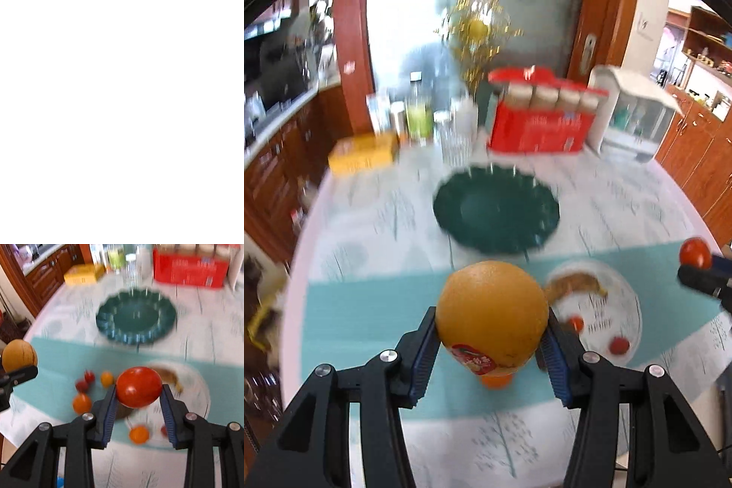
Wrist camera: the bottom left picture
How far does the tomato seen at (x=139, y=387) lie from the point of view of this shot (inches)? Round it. 4
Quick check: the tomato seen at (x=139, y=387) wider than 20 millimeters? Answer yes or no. Yes
